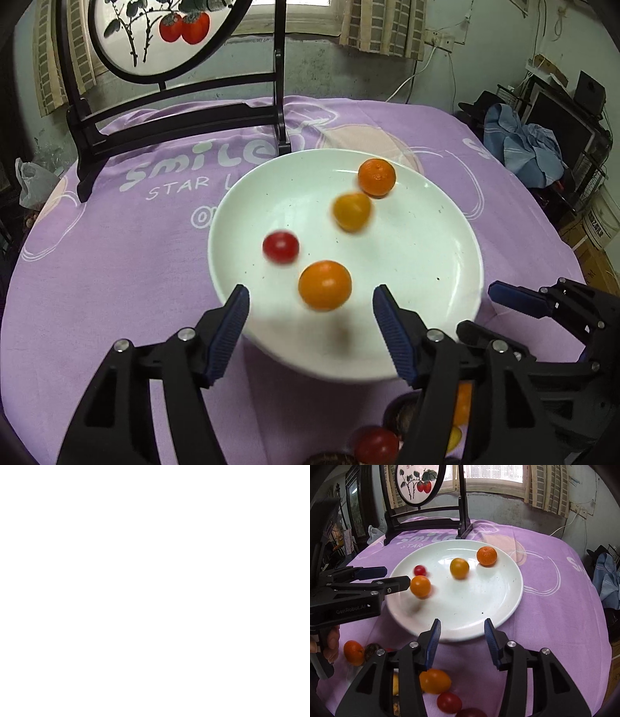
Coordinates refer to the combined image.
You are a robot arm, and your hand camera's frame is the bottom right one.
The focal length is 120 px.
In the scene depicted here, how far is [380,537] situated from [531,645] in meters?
0.699

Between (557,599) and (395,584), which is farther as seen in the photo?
(557,599)

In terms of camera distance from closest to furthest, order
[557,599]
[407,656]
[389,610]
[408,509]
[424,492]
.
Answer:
[407,656] < [389,610] < [557,599] < [424,492] < [408,509]

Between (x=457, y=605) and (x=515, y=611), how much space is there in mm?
96

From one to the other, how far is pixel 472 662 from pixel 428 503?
119.2 cm

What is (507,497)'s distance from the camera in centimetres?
64.0

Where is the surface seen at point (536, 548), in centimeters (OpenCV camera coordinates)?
(21.5, -13.0, 28.8)

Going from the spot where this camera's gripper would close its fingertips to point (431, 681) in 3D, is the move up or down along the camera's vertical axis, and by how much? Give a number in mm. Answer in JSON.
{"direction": "down", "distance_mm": 63}

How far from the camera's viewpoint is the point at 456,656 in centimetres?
14.6

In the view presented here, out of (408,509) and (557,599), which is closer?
(557,599)

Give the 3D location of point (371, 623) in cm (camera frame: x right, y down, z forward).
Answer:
(-18.0, 6.1, 17.6)

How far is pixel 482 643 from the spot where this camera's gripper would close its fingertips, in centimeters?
5.1

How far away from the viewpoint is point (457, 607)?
192 mm

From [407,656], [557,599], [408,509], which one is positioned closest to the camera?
[407,656]

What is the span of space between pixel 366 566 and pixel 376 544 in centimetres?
18.0

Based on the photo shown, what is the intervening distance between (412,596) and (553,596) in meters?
0.274

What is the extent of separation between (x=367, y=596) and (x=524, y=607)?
210 millimetres

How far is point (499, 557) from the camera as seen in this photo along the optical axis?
248 millimetres

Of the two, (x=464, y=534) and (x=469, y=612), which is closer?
(x=469, y=612)

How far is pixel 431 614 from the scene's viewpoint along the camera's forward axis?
0.185 meters

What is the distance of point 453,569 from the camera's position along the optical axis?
222mm

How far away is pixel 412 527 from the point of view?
0.401 metres

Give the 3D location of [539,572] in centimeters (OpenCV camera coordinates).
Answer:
(17.0, -4.4, 22.7)

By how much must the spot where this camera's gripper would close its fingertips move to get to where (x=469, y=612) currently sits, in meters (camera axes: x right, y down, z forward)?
(0.009, -0.004, 0.055)

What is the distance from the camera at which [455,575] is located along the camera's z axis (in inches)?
8.93

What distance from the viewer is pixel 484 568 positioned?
25.1cm

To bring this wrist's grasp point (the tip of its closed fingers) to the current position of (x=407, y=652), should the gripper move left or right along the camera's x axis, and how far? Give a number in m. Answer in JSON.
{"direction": "left", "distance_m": 0.038}
